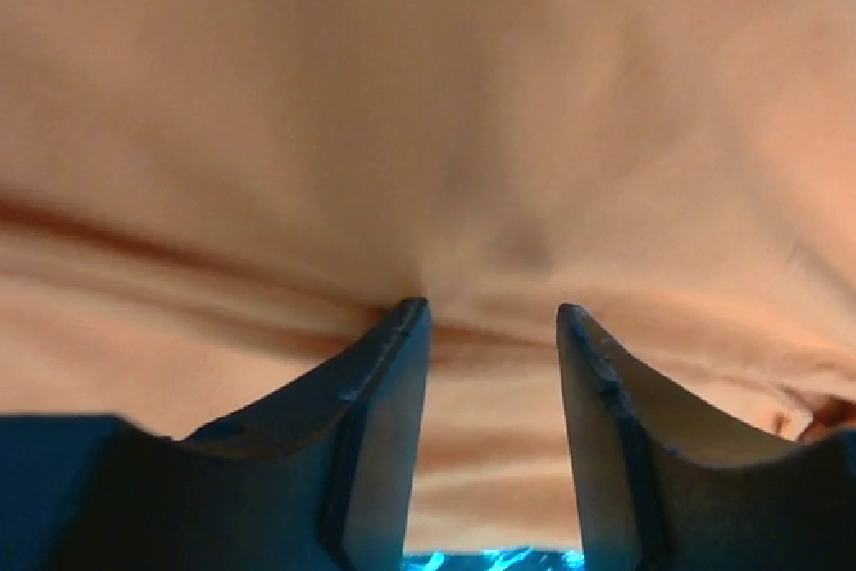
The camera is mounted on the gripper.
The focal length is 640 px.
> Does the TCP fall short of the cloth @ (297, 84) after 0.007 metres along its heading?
Yes
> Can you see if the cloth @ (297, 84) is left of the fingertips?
Yes
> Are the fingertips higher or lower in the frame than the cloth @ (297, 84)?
Lower
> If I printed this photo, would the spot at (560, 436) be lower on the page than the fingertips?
Yes
